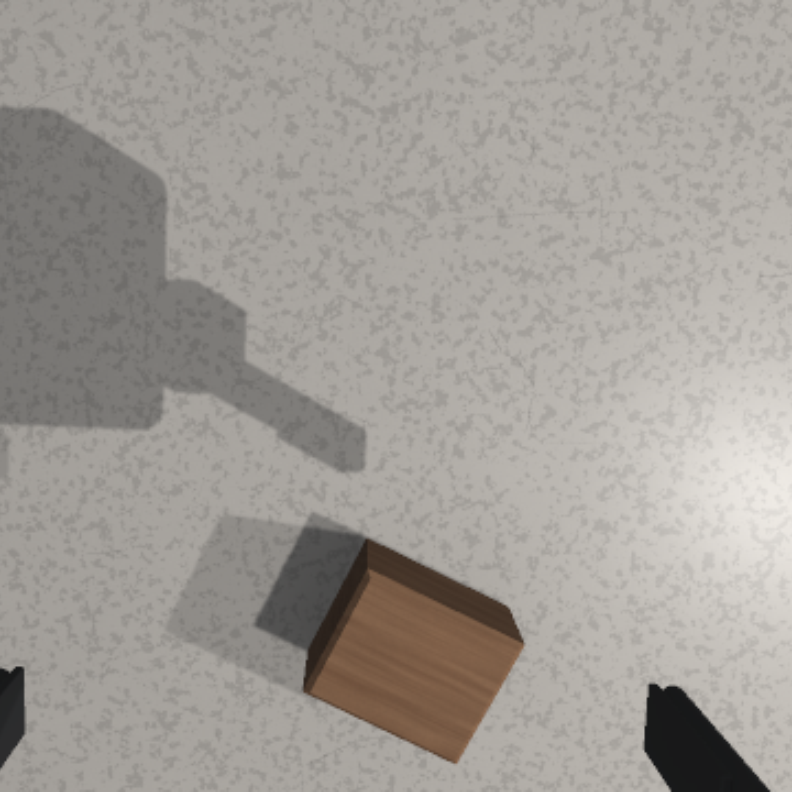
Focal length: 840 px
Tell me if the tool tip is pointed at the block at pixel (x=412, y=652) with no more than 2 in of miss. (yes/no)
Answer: Yes
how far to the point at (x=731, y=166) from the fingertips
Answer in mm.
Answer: Approx. 148 mm
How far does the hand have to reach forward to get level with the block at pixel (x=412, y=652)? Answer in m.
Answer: Approx. 0.057 m
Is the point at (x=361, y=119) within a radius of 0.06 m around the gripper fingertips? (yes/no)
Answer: No
